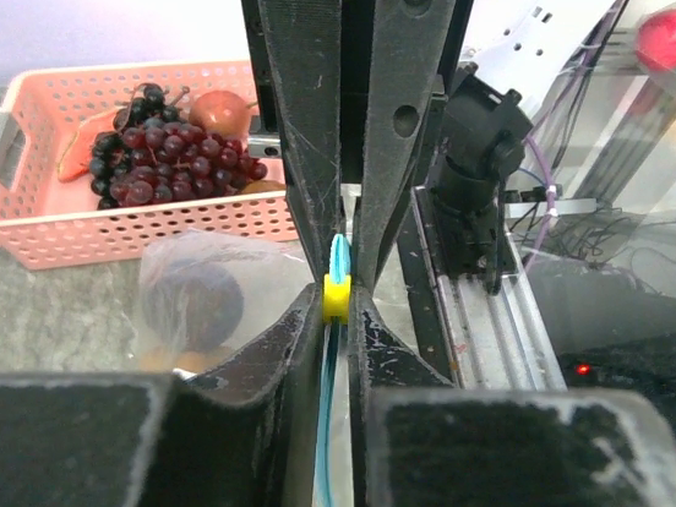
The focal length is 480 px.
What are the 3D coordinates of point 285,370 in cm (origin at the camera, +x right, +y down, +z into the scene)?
(-0.9, 1.9, 8.0)

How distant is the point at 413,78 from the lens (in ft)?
0.44

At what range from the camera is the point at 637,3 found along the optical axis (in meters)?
0.67

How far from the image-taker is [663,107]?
0.74 metres

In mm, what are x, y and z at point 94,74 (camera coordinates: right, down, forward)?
(-262, -194, 518)

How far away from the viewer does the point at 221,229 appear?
0.45 metres

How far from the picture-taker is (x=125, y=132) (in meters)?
0.42

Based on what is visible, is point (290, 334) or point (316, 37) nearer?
point (290, 334)

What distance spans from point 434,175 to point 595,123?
570mm

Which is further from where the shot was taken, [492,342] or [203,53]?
[203,53]

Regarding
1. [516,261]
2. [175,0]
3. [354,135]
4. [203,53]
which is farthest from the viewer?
[203,53]

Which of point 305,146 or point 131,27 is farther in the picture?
point 131,27

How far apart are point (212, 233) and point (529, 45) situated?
319 mm

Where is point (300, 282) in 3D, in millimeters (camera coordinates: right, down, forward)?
(-35, 27, 463)

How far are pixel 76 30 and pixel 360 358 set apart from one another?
2.294ft

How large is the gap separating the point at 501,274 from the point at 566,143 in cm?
48.8

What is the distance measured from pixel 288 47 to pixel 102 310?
38.8 cm

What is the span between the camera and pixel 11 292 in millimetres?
454

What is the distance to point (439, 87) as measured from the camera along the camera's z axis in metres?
0.17

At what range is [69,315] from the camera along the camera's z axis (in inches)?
17.38

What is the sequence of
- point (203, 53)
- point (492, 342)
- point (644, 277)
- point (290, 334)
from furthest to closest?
point (644, 277) → point (203, 53) → point (492, 342) → point (290, 334)

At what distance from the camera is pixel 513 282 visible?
46.5cm

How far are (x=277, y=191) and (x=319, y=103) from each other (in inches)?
11.10
